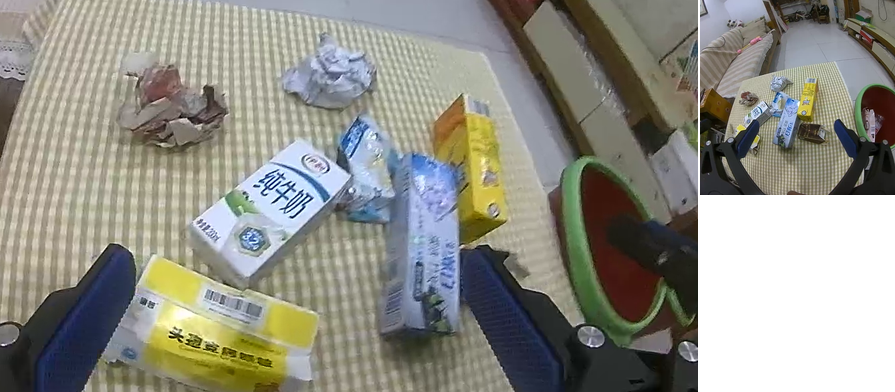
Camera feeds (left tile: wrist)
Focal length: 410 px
the silver foil ball @ (333, 76) how wide
Answer:
about 7 centimeters
Where along the depth axis is the white milk carton @ (273, 209), counting from the camera?
Answer:
about 27 centimeters
Who's closer to the camera, the yellow tissue pack @ (213, 338) or the crumpled brown paper @ (173, 109)?
Answer:
the yellow tissue pack
how far is it the yellow tissue pack @ (213, 338) to the blue-white wrapper @ (366, 165)
Answer:
about 18 centimeters
The blue-white box @ (419, 248) to the yellow drink carton @ (476, 172), how far?
Answer:
about 9 centimeters
